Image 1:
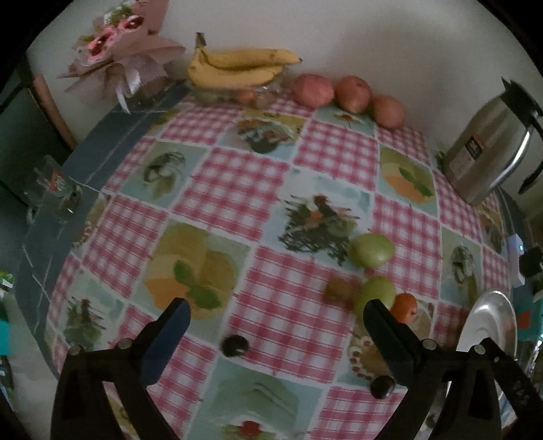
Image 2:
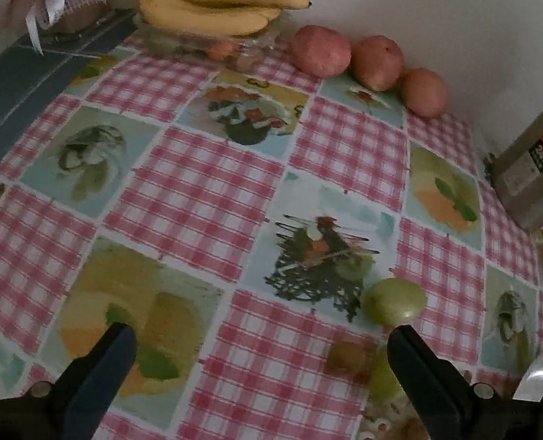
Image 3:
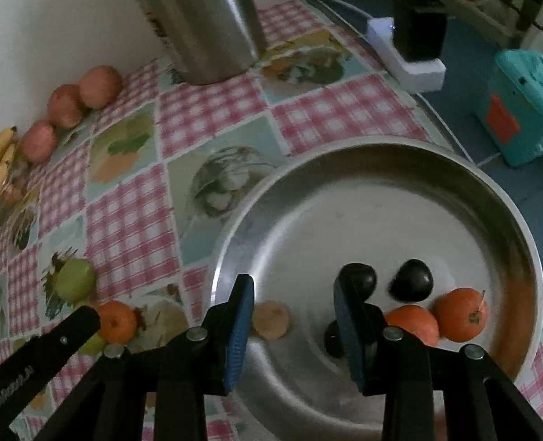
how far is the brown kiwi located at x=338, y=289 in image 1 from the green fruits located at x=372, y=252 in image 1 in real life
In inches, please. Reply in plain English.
2.1 inches or so.
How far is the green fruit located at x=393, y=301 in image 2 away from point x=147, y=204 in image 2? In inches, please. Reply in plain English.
That's roughly 8.4 inches.
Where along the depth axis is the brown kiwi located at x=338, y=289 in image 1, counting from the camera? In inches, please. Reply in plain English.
About 7.6 inches from the camera.
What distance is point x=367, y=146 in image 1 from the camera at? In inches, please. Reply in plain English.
It's 11.8 inches away.
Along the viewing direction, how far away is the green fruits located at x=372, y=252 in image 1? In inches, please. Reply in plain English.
7.8 inches.
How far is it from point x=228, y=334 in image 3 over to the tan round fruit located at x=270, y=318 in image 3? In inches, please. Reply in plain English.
The distance is about 3.9 inches.
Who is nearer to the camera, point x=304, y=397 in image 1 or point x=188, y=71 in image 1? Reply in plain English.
Point x=304, y=397 in image 1 sits closer.
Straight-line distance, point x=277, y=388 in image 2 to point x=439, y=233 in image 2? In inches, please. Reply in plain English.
Roughly 8.8 inches in a straight line.
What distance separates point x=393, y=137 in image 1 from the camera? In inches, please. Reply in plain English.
I'd say 12.6 inches.
